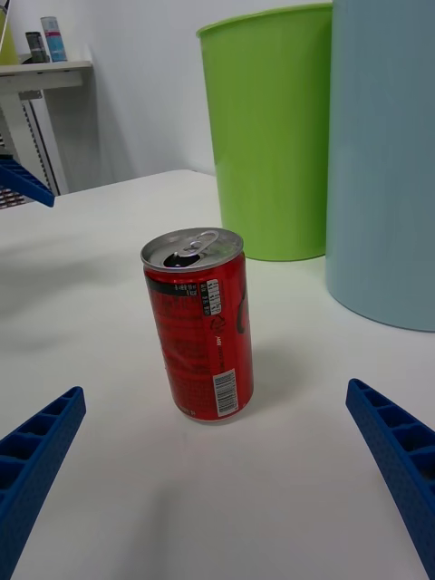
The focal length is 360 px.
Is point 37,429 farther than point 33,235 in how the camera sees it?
No

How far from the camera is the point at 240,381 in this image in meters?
0.20

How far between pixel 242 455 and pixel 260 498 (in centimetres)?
2.5

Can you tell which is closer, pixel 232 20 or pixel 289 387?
pixel 289 387

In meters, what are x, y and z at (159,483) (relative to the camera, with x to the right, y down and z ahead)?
(-0.028, 0.098, 0.181)

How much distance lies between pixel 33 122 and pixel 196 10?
2018mm

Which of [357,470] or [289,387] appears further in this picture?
[289,387]

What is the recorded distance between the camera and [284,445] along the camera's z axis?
0.19m

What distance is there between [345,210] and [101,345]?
8.58 inches

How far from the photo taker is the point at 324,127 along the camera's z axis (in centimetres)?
32.2

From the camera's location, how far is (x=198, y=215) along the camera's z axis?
0.57 meters

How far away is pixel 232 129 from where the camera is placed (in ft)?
1.12

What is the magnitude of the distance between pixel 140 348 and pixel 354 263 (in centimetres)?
17.9

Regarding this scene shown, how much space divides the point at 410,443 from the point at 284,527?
0.08 m

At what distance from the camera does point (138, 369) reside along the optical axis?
0.26 metres

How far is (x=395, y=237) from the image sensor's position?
23.9cm

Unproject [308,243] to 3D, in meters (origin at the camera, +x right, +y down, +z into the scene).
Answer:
(0.100, -0.052, 0.377)

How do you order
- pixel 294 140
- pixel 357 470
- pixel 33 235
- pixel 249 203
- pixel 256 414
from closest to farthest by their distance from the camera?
pixel 357 470, pixel 256 414, pixel 294 140, pixel 249 203, pixel 33 235

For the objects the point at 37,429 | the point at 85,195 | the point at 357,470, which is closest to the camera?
the point at 37,429

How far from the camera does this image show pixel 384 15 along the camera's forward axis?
0.626ft

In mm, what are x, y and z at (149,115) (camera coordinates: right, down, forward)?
(-179, -497, 993)

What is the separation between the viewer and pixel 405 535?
14.9 centimetres

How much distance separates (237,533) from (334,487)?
51mm
